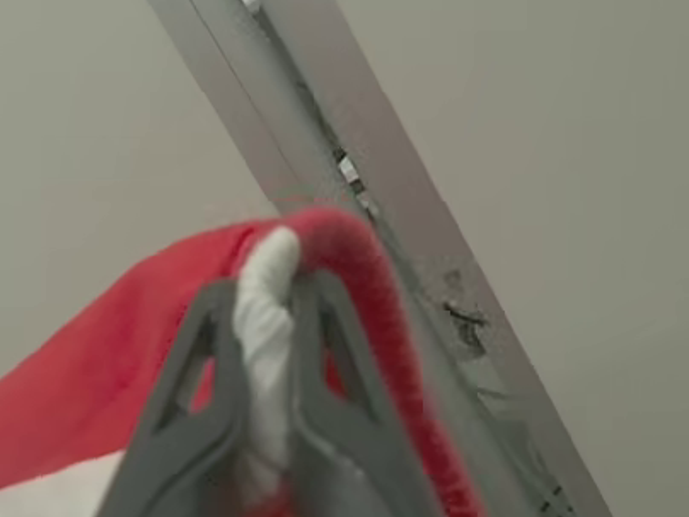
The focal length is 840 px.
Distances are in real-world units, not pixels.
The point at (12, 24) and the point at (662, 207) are 13.1 in apart.
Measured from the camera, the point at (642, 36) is 14.6 in away.
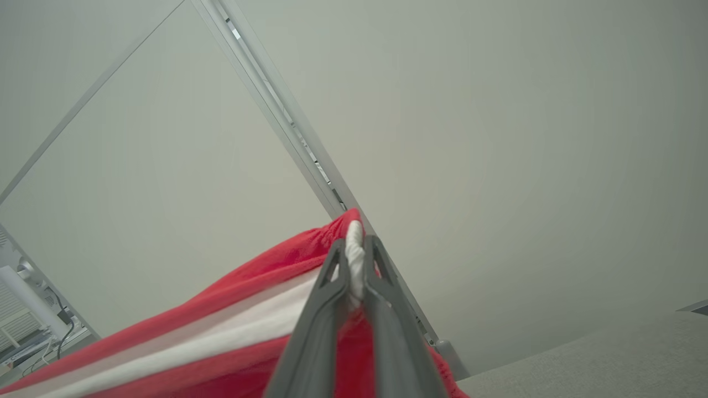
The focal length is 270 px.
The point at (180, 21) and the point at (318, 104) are 13.8 in apart.
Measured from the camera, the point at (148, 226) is 29.9 in away.
